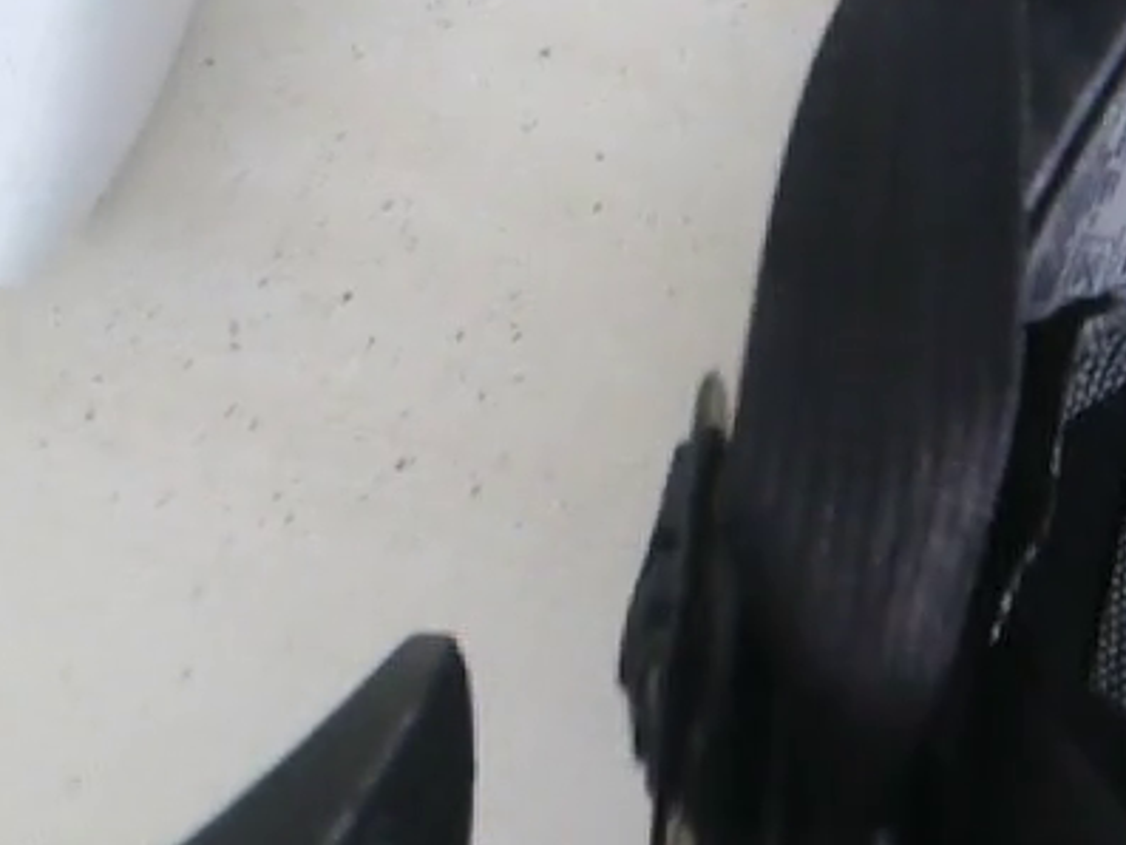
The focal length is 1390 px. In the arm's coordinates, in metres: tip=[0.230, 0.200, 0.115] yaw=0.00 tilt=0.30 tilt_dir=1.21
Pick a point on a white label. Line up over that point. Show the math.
White label: pixel (1113, 214)
Spot straight below the gripper: (732, 732)
Gap right in the image ≈ 0.068 m
Gap up in the image ≈ 0.048 m
Image right, in the arm's axes = (cos(yaw), sin(yaw)) = (cos(0.00), sin(0.00)) = (1.000, 0.000)
Image up, in the arm's axes = (-sin(yaw), cos(yaw)) = (0.000, 1.000)
Move = gap right · image right + gap up · image up = 0.068 · (1.000, 0.000) + 0.048 · (0.000, 1.000) = (0.068, 0.048) m
Target = tip + move = (0.230, 0.200) + (0.068, 0.048) = (0.298, 0.248) m
Distance to move = √(0.068² + 0.048²) = 0.083 m
Lined up before the move (within 0.02 m)? 0.083 ≥ 0.02, so no
